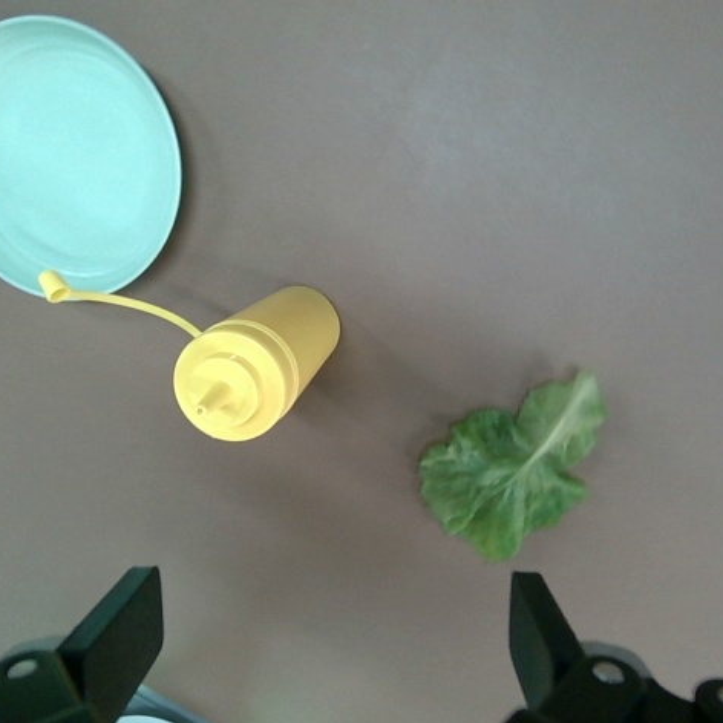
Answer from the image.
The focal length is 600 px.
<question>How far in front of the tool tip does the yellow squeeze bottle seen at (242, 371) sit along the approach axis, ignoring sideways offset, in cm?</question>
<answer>The yellow squeeze bottle seen at (242, 371): 14.1 cm.</answer>
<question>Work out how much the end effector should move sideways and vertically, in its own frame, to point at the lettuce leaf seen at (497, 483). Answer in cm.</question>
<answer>In the gripper frame, pointing the fingers straight at the lettuce leaf seen at (497, 483) calls for a shift of 10.4 cm right and 6.3 cm down.</answer>
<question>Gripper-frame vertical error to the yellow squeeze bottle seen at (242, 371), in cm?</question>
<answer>The TCP, moving up or down in gripper coordinates to center on the yellow squeeze bottle seen at (242, 371), needs to go 4.3 cm up.</answer>
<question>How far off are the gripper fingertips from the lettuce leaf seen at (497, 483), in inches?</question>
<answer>The lettuce leaf seen at (497, 483) is 12.5 in away.</answer>
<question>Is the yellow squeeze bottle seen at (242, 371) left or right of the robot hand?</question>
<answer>Left, I think.</answer>
